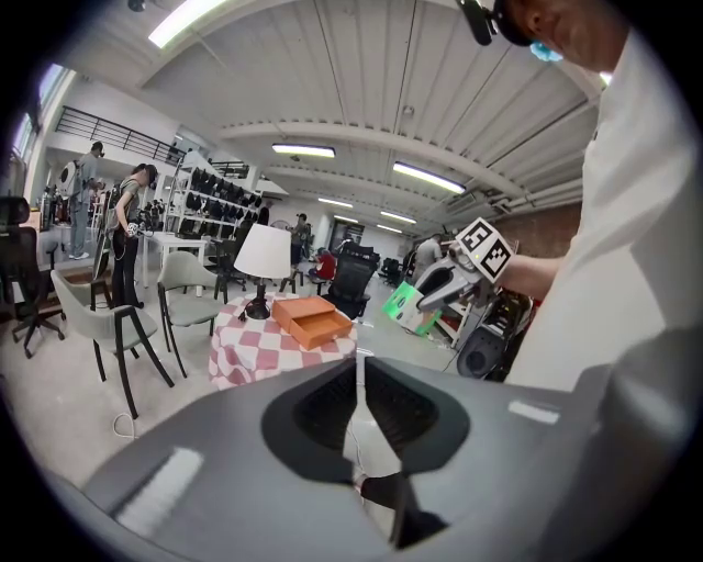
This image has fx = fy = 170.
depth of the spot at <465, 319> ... 233.3 cm.
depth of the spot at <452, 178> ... 247.8 cm.
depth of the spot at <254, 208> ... 350.8 cm.
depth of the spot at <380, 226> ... 450.9 cm.
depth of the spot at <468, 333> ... 220.0 cm.
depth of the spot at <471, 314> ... 224.1 cm.
